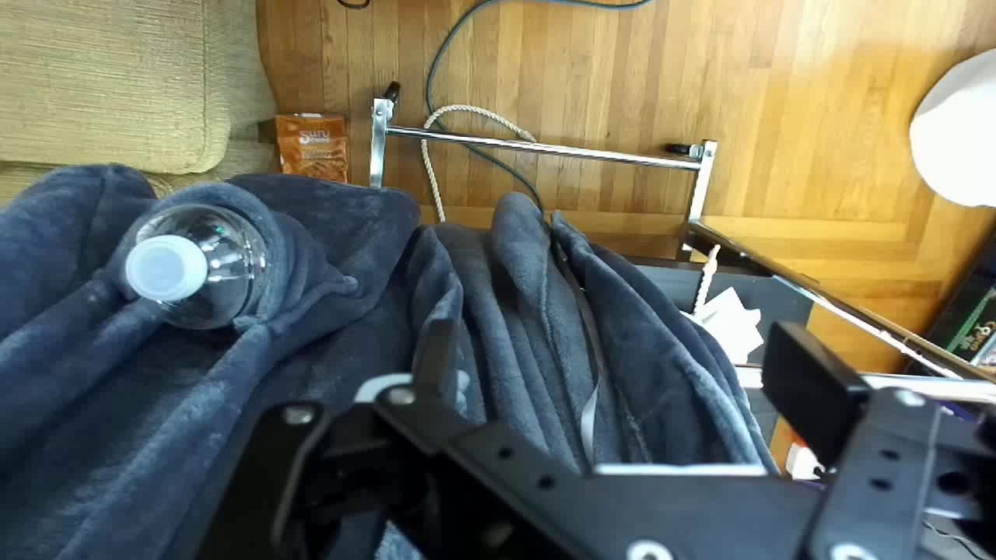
would the bottle at (194, 265) be more than 2.9 centimeters across
Options: Yes | No
Yes
How far is the bottle at (194, 265) from me, looking through this camera?
Options: 6.4 centimeters | 25.2 centimeters | 49.9 centimeters | 12.8 centimeters
25.2 centimeters
